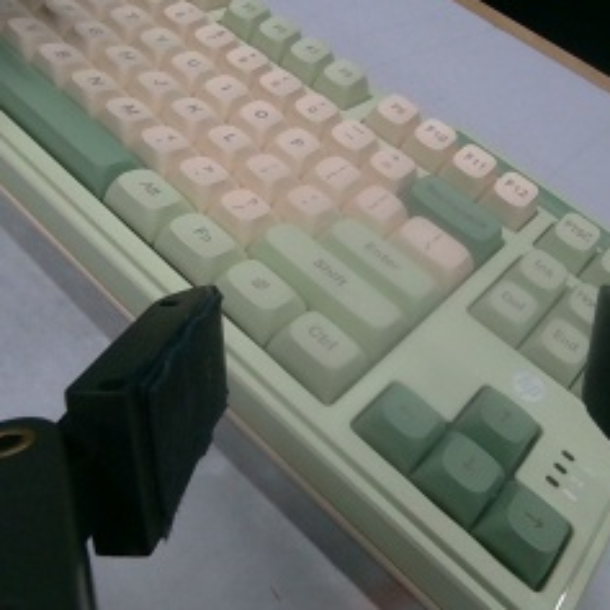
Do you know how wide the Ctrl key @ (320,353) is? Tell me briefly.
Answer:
That'd be about 2.2 cm.
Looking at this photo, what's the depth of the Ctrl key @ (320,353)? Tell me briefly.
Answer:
Its depth is about 14.4 cm.
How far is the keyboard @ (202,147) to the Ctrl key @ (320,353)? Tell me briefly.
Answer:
Just about 9.1 cm.
